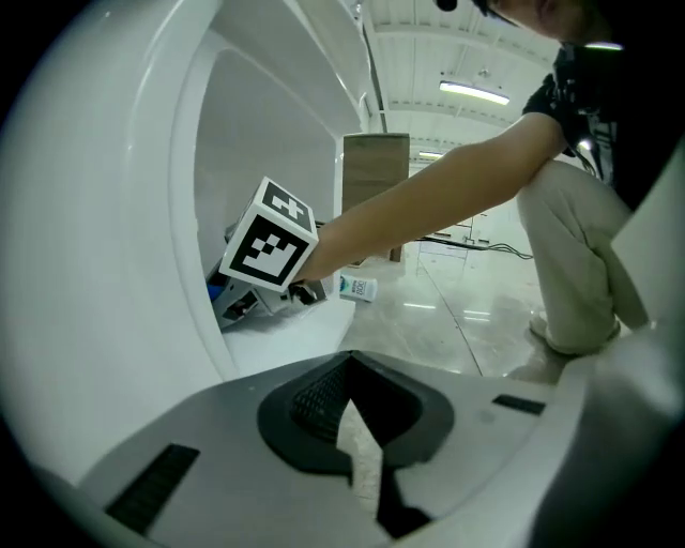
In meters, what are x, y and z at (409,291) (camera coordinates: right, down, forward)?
(0.218, 0.065, 0.522)

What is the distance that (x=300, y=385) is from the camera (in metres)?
0.063

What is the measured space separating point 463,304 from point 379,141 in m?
0.920

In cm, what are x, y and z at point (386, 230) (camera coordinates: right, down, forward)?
(4.1, -4.1, 15.2)

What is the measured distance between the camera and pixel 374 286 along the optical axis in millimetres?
434

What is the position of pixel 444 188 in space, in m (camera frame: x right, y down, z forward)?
(0.097, -0.082, 0.133)

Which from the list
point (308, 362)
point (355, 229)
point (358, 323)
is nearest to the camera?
point (308, 362)

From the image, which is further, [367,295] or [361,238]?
[367,295]

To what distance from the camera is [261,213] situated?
10.4cm

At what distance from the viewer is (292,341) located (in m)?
0.211

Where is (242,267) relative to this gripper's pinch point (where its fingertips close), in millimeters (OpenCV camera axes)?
(-91, -58, 8)

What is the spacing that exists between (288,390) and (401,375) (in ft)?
0.174

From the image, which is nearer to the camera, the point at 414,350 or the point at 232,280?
the point at 232,280

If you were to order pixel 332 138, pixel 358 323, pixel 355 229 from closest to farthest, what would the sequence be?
pixel 355 229 → pixel 332 138 → pixel 358 323

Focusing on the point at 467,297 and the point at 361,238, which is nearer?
the point at 361,238

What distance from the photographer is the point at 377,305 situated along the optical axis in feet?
1.409

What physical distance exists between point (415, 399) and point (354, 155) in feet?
3.399

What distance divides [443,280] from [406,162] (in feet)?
2.220

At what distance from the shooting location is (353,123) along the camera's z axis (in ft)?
0.701

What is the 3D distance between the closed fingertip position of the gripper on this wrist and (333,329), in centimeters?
15.5

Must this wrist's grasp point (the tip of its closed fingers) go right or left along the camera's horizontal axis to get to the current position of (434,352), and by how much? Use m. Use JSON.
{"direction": "right", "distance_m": 0.157}

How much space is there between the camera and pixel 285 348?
0.645 ft

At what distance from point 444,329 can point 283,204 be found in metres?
0.392

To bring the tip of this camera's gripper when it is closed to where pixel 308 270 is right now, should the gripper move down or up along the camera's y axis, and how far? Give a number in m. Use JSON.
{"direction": "up", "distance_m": 0.056}

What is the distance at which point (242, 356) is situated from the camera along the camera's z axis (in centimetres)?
16.5

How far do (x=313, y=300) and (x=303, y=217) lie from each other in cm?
12.3

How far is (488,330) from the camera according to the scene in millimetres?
304
